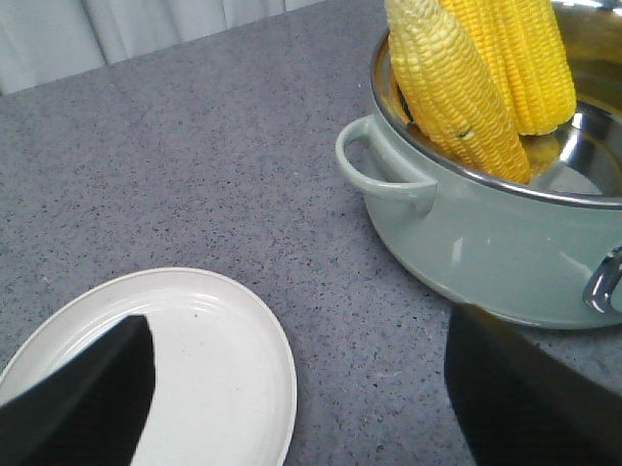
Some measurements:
How far apart are the surface at (x=589, y=433) and the surface at (x=508, y=146) in real space, point to point? Roughly is fine. Use a full sentence. Answer: The 3D distance between the surface at (x=589, y=433) and the surface at (x=508, y=146) comes to 27cm.
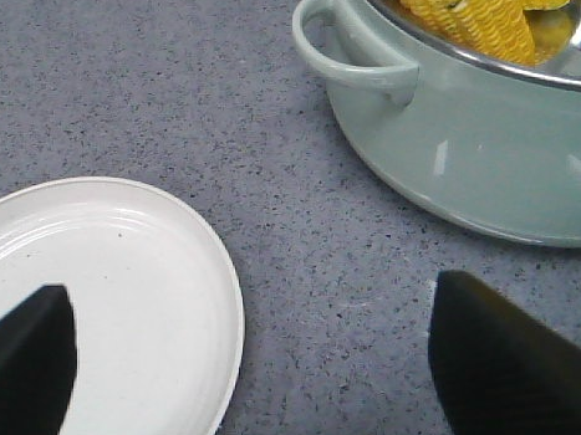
How far apart are the surface at (x=241, y=359) and the surface at (x=251, y=157) in real space, point to point? Roughly is fine. Use a full sentence. Answer: The 3D distance between the surface at (x=241, y=359) and the surface at (x=251, y=157) comes to 14cm.
